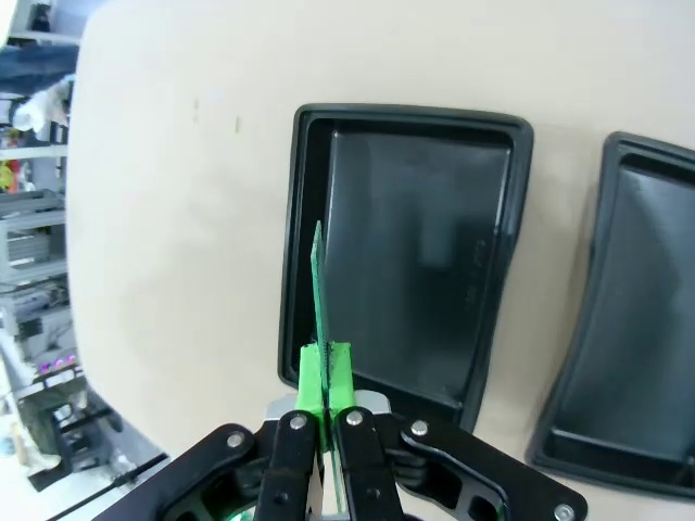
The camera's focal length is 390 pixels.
Along the viewing direction, how far away is the spot at (105, 183) in cm? -> 40.2 cm
What's the additional depth of the spot at (84, 407) compared with the spot at (683, 192) in cm? -> 215.9 cm
For this photo, is the spot at (297, 316) or the spot at (453, 41) closer to the camera? -> the spot at (453, 41)
